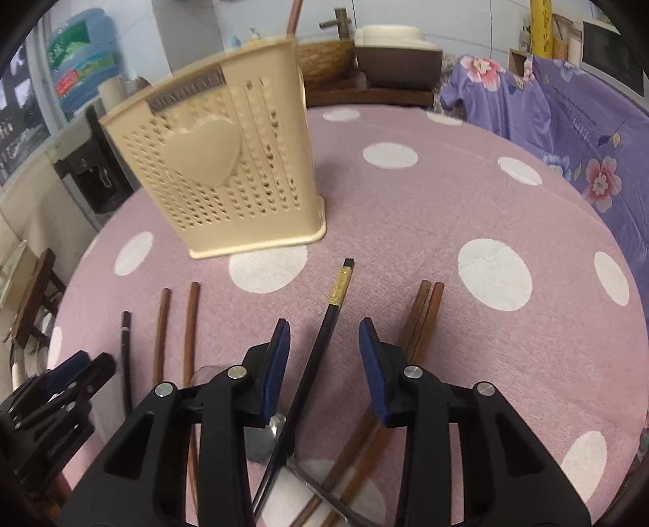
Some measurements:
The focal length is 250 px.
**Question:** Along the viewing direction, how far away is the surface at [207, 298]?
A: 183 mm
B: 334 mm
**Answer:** A

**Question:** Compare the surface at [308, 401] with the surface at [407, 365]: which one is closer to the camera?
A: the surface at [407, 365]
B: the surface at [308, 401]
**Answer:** A

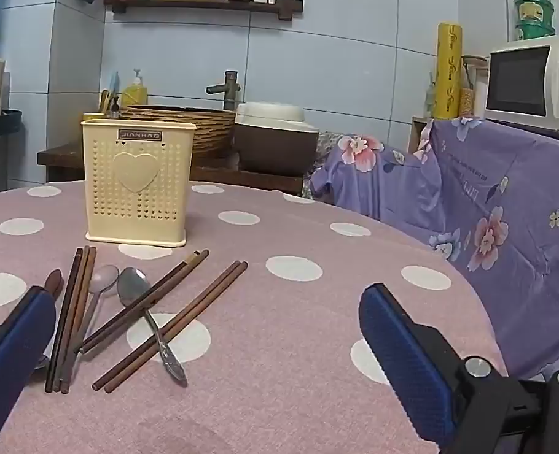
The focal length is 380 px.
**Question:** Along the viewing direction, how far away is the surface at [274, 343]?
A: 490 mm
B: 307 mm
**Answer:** B

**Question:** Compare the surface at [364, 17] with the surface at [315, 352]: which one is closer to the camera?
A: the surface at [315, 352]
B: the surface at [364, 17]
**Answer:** A

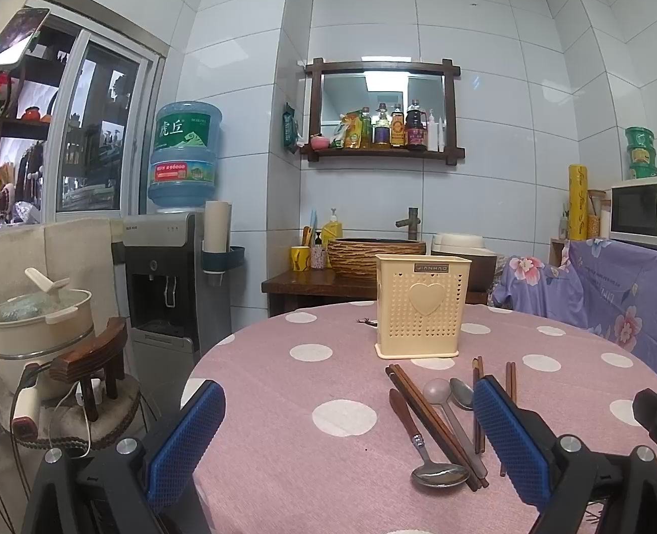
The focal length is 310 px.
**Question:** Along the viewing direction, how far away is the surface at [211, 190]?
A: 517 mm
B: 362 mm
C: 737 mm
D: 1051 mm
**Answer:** D

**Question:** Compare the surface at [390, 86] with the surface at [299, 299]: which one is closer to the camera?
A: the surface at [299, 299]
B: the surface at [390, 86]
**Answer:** A

